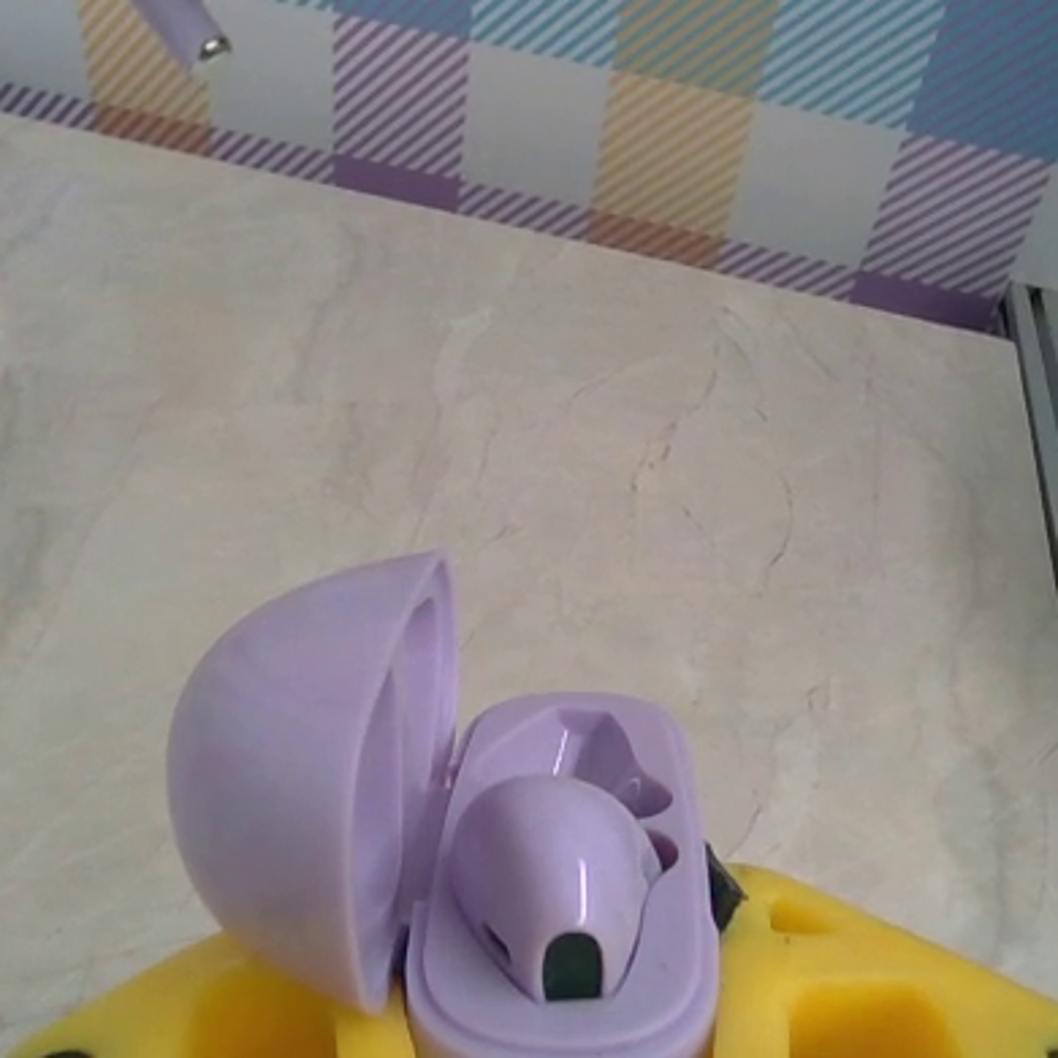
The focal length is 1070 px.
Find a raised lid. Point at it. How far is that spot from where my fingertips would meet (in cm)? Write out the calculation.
Where the fingertips would meet: at (568, 938), depth ≈ 9.3 cm
Raised lid: at (310, 763), depth ≈ 6.2 cm
Forward = object depth - fingertip depth = 6.2 - 9.3 = -3.1 cm
Right of the fingertips ≈ -1.5 cm
Down from the fingertips ≈ -2.2 cm
Straight-line distance = √(forward² + right² + down²) = √((-3.1)² + (-1.5)² + (-2.2)²) = 4.1 cm
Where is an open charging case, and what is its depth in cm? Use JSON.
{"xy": [522, 1034], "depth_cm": 6.3}
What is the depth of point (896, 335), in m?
0.58
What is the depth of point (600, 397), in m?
0.51
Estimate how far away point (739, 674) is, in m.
0.38
